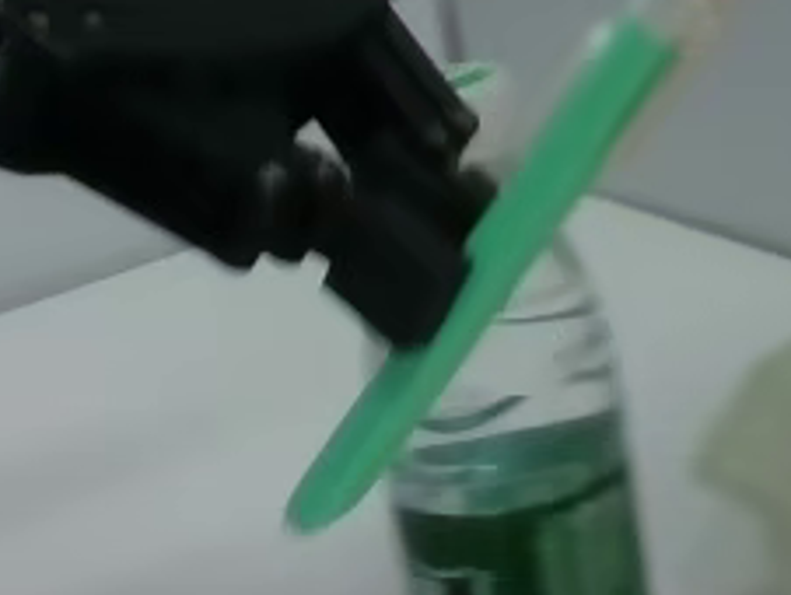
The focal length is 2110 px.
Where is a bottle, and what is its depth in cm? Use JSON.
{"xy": [516, 484], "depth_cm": 48.8}
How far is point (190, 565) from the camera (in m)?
0.687
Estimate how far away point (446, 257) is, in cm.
39.0
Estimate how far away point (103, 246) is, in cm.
100.4
